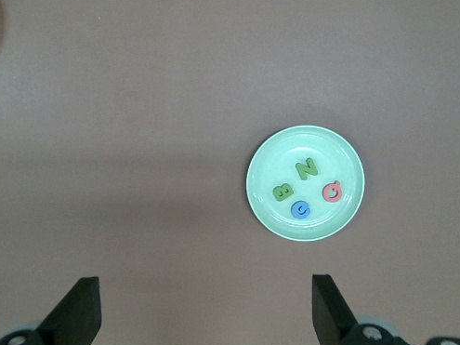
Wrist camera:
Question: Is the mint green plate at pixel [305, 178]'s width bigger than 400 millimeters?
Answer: no

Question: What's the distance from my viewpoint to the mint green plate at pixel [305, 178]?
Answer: 625 millimeters

